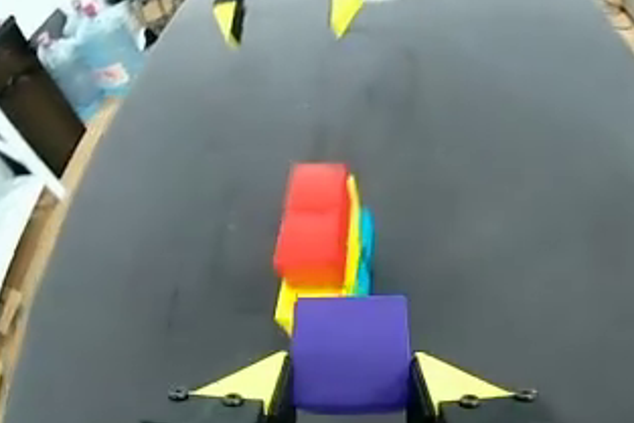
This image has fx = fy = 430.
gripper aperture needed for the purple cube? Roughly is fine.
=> 0.03 m
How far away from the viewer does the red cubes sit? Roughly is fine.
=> 0.21 m
